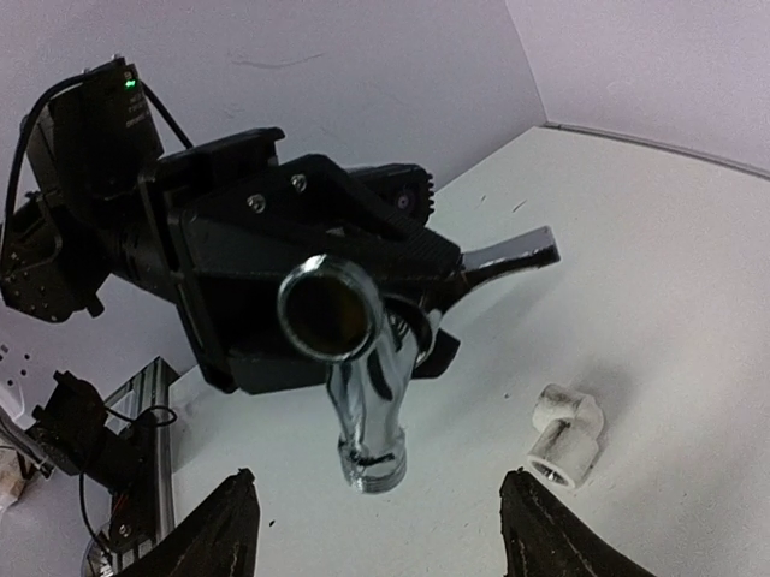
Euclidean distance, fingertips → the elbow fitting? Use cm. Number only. 16.5
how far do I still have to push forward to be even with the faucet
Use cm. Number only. 0.6
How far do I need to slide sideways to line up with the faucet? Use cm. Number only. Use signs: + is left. 0.4
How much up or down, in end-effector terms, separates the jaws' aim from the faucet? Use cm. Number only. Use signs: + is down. -3.2
